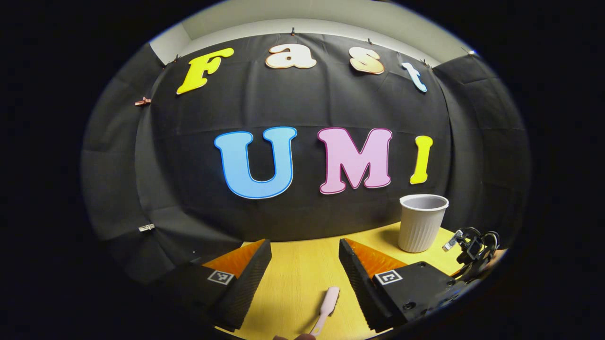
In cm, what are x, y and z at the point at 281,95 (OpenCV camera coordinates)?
(-5.6, -24.5, 36.7)

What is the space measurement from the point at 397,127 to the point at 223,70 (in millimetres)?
620

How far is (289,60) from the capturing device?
34.8 cm

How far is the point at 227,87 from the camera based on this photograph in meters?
0.341

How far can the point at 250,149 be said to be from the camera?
38.6 centimetres

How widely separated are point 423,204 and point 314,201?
14.99 inches

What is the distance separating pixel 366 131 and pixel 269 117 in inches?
11.26

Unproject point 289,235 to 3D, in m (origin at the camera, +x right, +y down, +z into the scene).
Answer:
(-0.043, 0.235, 0.462)

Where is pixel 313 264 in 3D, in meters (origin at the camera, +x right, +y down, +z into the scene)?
(0.031, 0.294, 0.354)

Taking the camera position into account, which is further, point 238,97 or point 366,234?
point 366,234

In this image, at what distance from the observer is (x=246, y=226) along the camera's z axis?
0.433 meters

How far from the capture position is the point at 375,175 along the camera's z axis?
44.4cm

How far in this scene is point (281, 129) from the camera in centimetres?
38.3

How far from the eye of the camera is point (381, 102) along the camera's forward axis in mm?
401

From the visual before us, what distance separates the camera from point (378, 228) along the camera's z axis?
510mm

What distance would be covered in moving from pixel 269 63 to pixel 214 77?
18.4 cm

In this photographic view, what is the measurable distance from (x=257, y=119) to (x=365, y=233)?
566mm

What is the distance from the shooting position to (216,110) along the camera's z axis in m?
0.350

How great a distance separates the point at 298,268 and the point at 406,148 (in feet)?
1.843
